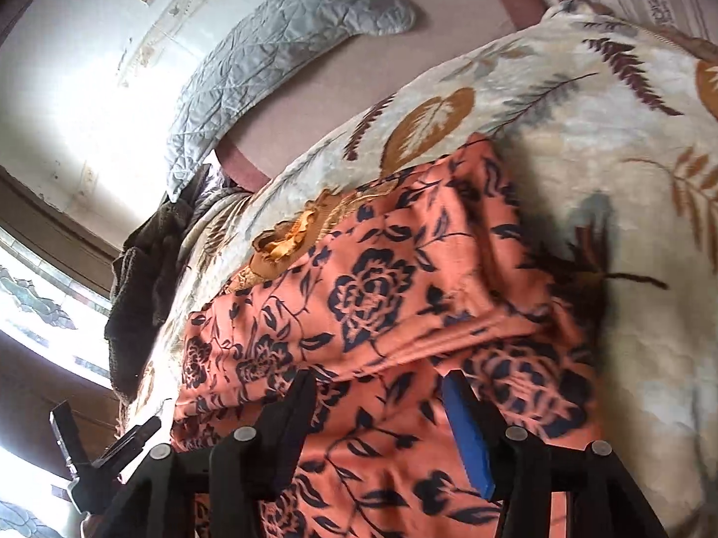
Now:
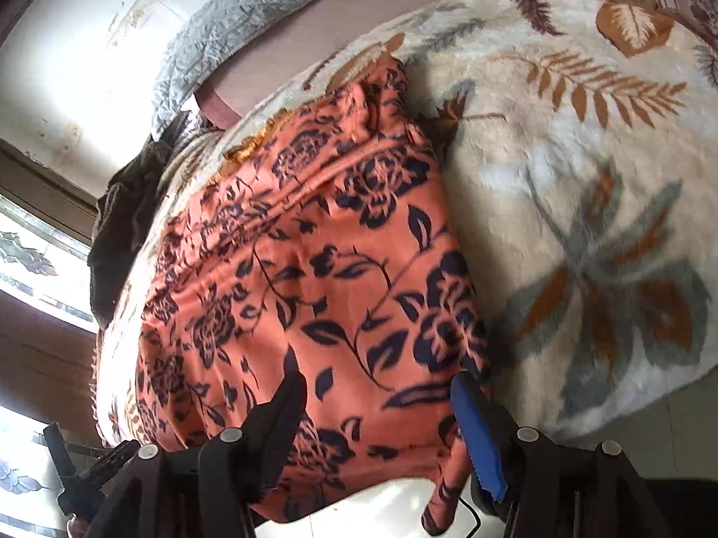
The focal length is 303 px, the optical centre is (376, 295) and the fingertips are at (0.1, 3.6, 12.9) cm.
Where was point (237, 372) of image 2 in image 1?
out of view
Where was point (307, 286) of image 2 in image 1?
[411, 520]
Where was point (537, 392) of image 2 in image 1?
out of view
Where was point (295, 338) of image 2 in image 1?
out of view
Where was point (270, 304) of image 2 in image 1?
[362, 532]
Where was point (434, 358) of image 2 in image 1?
out of view
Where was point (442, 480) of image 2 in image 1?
out of view
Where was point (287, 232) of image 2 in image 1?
[376, 447]
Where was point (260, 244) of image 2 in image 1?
[337, 452]
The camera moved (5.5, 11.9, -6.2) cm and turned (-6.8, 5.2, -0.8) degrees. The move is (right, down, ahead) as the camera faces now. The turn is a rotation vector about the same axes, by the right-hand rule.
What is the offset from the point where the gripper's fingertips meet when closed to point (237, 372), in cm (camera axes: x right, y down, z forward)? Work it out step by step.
In image 1: out of view, so can't triangulate
Estimated depth ≈ 22.4 cm
Right of the camera ≈ -11.4 cm
Down from the camera ≈ 6.4 cm
Offset = (right, down, depth) - fingertips = (-11.4, 6.4, 22.4) - (0.1, 3.6, 12.9) = (-11.5, 2.8, 9.5) cm
Between the fingers? no
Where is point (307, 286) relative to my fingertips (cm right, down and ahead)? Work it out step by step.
In image 1: (411, 520)
Lens distortion: too large to triangulate
Estimated depth ≈ 21.2 cm
Right of the camera = (x - centre x) · depth / focal length = (307 - 376) · 21.2 / 303 = -4.8 cm
Down from the camera = (y - centre y) · depth / focal length = (286 - 295) · 21.2 / 303 = -0.6 cm
Offset = (right, down, depth) - fingertips = (-4.8, -0.6, 21.2) - (0.1, 3.6, 12.9) = (-4.9, -4.2, 8.3) cm
Between the fingers? no
